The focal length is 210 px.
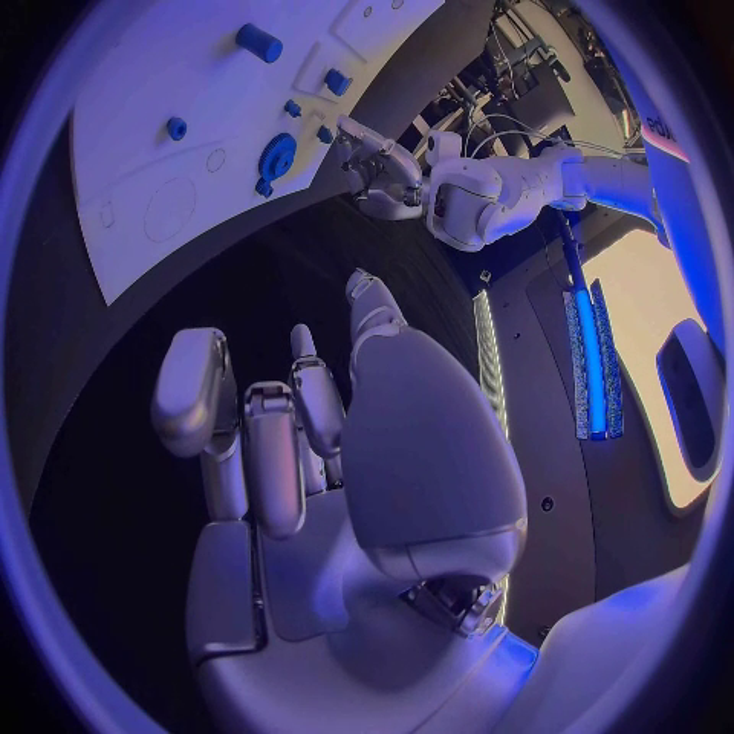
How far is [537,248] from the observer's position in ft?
6.606

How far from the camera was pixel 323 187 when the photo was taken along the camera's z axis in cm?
44.3

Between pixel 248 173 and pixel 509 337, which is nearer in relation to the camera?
pixel 248 173

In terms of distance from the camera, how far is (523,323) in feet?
5.519

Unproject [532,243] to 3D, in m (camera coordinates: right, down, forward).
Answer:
(2.308, -1.332, 2.023)

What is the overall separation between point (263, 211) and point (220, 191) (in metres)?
0.148

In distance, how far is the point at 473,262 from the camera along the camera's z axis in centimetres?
245.8

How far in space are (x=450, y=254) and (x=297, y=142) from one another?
2815 mm

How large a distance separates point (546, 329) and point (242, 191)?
2.180 m

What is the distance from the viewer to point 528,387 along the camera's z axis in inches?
52.01

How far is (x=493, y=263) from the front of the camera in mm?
2359

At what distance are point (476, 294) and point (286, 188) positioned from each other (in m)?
2.951

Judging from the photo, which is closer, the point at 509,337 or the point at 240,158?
the point at 240,158

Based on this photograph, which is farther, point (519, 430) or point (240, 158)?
point (519, 430)

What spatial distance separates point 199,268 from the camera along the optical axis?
25.0 centimetres

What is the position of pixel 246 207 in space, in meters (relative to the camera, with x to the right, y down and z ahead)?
(-0.173, -0.194, 0.248)

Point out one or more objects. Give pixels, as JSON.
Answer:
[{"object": "empty palm", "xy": [308, 574]}]

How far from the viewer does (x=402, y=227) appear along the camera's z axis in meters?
1.832
